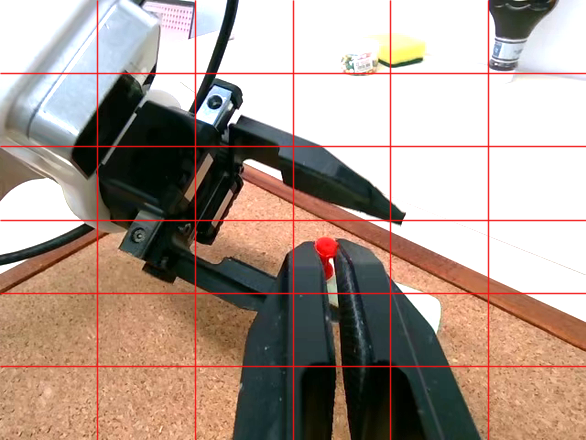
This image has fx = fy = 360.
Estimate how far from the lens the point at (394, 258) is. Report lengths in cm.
~24.0 centimeters.
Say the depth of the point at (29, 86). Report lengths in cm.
~7.6 centimeters.
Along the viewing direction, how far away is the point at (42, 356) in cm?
~19.7 centimeters.
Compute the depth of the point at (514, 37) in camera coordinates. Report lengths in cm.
~46.1 centimeters.
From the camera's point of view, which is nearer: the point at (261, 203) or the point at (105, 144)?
The point at (105, 144).
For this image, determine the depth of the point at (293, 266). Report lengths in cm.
~7.8 centimeters.
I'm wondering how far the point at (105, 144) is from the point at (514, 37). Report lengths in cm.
~53.8 centimeters.
